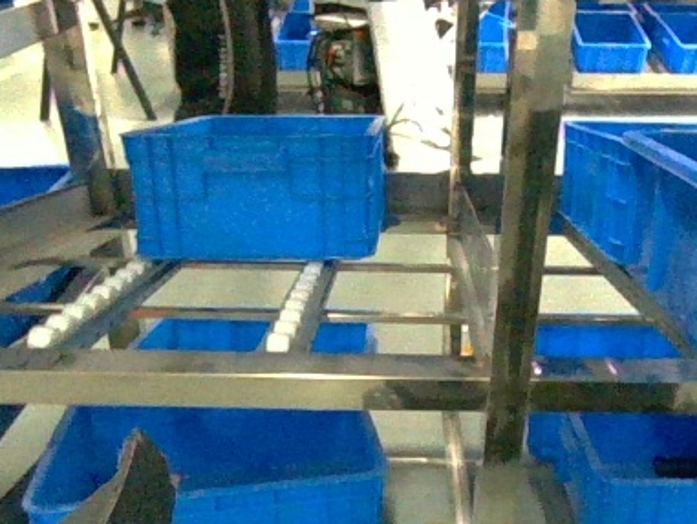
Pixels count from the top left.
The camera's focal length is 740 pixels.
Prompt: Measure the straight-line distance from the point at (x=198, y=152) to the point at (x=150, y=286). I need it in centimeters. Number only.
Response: 18.6

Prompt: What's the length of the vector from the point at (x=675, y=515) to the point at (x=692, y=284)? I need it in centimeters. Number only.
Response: 36.1

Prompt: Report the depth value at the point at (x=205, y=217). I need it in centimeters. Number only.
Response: 97.5

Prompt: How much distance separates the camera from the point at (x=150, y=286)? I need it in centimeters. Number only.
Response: 98.9

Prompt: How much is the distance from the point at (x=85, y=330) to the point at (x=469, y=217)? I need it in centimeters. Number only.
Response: 58.3

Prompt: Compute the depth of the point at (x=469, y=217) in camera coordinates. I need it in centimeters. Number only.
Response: 113.4

